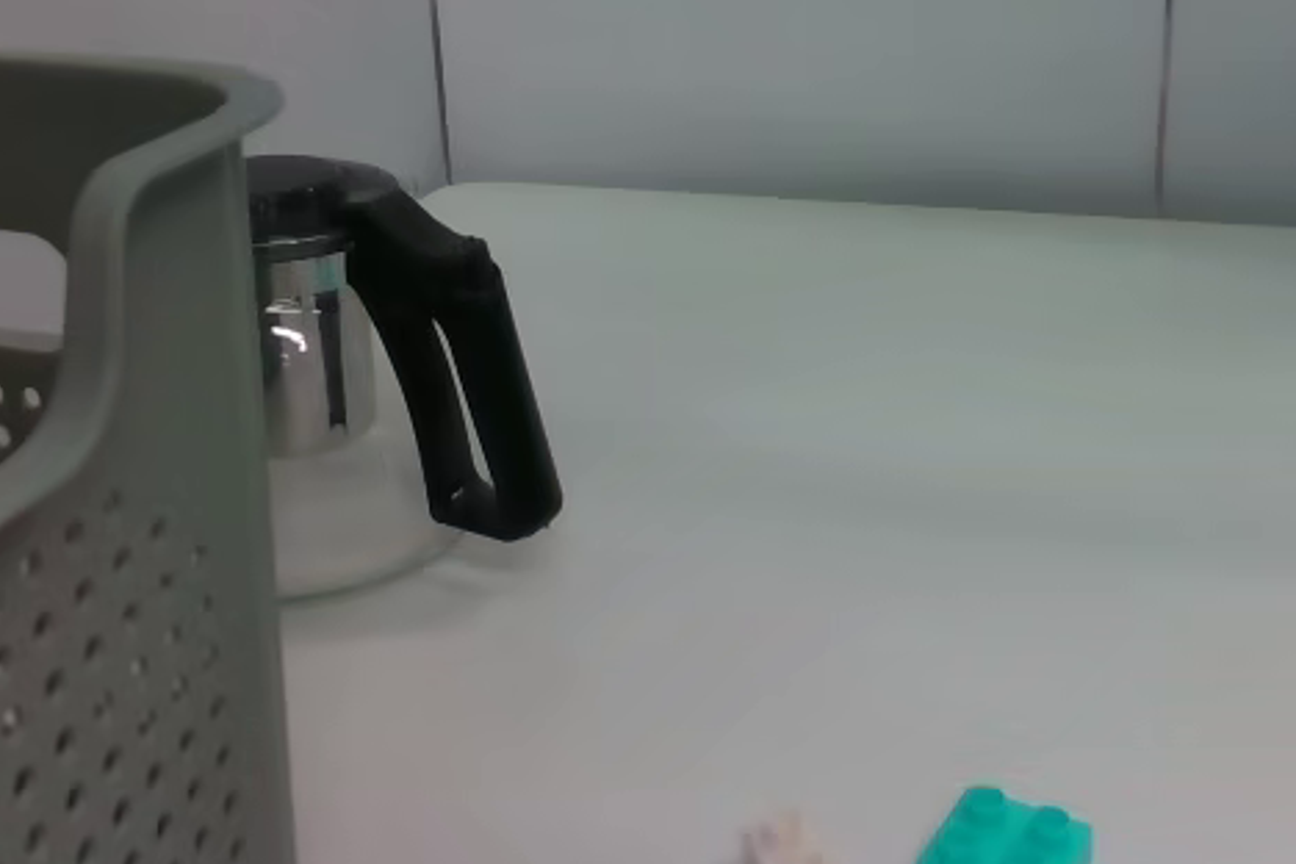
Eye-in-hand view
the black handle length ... 107 millimetres
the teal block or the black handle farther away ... the black handle
